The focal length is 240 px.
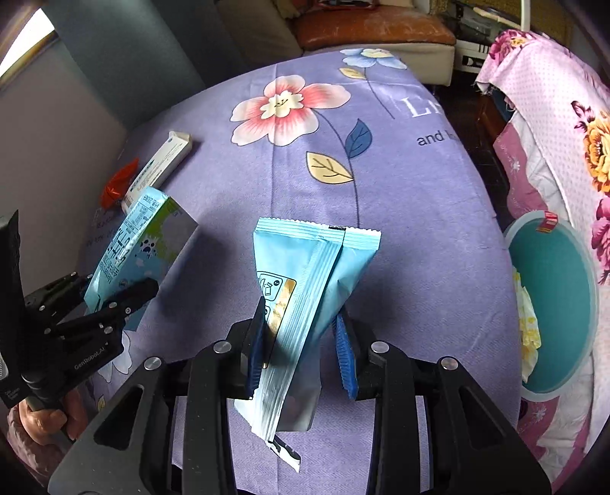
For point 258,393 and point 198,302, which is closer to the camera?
point 258,393

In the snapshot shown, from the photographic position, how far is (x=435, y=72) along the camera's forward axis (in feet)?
2.174

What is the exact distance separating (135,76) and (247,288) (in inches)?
22.49

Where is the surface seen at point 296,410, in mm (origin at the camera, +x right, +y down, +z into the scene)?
(-2, 80, 92)

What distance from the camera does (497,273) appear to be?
0.135 metres

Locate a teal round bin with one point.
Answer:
(553, 304)

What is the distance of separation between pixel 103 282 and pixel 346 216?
21.0cm

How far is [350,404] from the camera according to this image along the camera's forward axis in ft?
0.438

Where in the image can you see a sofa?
(370, 27)

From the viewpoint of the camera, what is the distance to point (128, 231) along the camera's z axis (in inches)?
5.92

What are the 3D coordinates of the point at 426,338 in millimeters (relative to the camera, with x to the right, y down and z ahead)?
(86, 65, 137)

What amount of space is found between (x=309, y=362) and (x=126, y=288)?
15.2 cm

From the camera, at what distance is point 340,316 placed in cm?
10.5

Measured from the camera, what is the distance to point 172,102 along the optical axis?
44.1cm

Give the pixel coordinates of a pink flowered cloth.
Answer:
(553,126)

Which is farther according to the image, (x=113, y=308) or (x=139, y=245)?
(x=139, y=245)

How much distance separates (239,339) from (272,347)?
0.061 ft

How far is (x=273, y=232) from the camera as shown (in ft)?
0.424

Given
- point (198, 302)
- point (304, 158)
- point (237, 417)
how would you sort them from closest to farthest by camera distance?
1. point (237, 417)
2. point (198, 302)
3. point (304, 158)

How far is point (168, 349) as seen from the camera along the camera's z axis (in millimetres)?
185

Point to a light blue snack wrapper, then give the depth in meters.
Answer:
[308, 282], 0.105 meters
